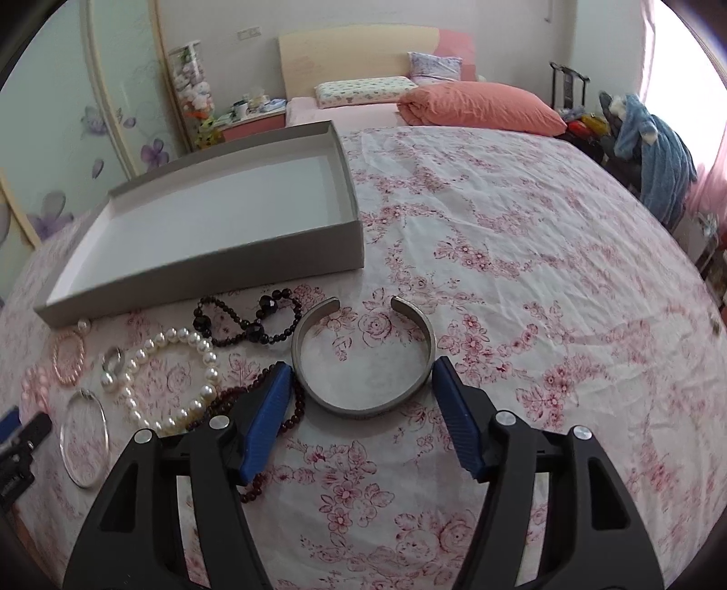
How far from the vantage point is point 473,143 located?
29.8 cm

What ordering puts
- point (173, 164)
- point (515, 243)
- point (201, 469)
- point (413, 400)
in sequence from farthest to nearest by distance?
point (173, 164)
point (515, 243)
point (413, 400)
point (201, 469)

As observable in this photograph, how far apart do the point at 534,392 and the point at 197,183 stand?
0.36 m

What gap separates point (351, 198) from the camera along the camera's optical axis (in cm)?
16.6

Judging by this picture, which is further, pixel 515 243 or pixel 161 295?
pixel 515 243

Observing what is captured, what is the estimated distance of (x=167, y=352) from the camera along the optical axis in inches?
5.35

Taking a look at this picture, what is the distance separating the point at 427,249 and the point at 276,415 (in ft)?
0.43

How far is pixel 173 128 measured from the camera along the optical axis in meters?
1.48

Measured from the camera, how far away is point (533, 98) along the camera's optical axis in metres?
0.88

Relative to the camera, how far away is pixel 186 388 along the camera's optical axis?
122mm

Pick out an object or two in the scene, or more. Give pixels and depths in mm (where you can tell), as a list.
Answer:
- black bead bracelet (255,331)
- white pearl bracelet (209,363)
- silver open cuff (364,406): 116 mm

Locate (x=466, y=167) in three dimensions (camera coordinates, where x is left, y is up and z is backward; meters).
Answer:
(-0.106, 0.130, -0.252)

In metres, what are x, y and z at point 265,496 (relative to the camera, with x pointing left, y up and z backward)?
(0.041, -0.085, -0.090)

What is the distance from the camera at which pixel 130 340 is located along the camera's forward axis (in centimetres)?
14.1

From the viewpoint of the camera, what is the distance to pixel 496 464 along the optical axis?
5.8 centimetres

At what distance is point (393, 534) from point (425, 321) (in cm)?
10.1

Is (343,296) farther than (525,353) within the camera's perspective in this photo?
Yes

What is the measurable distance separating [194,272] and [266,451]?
111 mm
